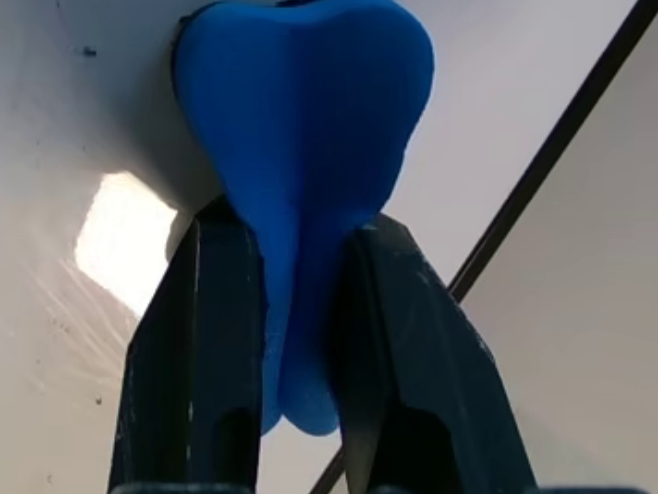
is the spot at (254,419) nearer to camera compared to the eraser located at (305,126)
[A] Yes
[B] No
[A]
i need the depth for the spot at (366,254)
[A] 0.11 m
[B] 0.17 m
[A]
how far away is the spot at (337,135) from the camera in this shot
[A] 0.05 m
[B] 0.11 m
[B]
How far does the spot at (376,367) lie from the point of view of this shot?
[A] 0.09 m
[B] 0.03 m
[C] 0.02 m
[D] 0.05 m
[A]
Distance, the eraser located at (305,126) to the spot at (254,419)?
[A] 0.04 m
[B] 0.08 m
[C] 0.16 m
[A]
Camera-to-spot at (431,230) range?
[A] 0.11 m
[B] 0.17 m
[B]
The spot at (278,343) is less than 0.064 m from camera, true?
[A] Yes
[B] No
[B]
distance from camera to the spot at (183,143)?
[A] 0.13 m
[B] 0.96 m
[C] 0.50 m
[D] 0.26 m
[A]
